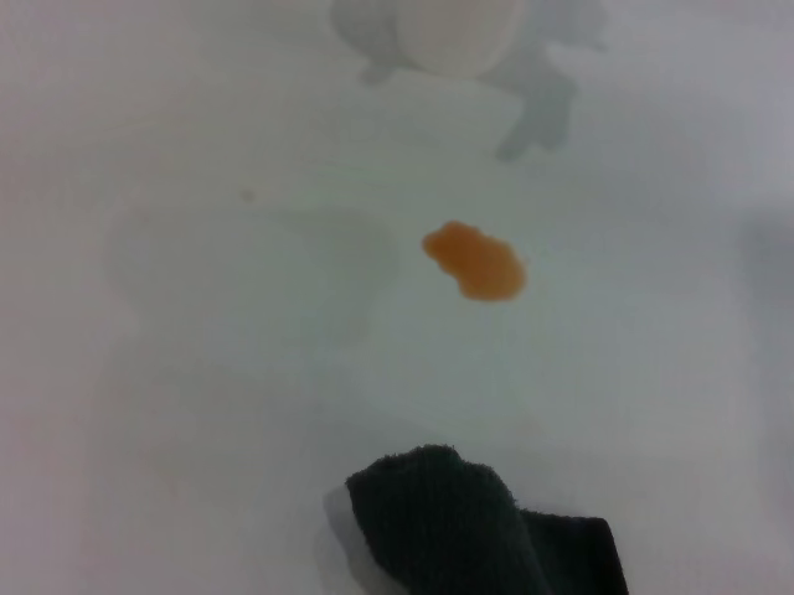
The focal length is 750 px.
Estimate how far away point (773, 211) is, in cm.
34.6
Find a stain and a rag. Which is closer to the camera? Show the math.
Stain: pixel (475, 260), depth ≈ 29.5 cm
Rag: pixel (478, 528), depth ≈ 20.2 cm
Comparison: 20.2 < 29.5
Answer: rag
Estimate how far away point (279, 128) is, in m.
0.318
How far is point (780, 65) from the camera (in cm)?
41.8
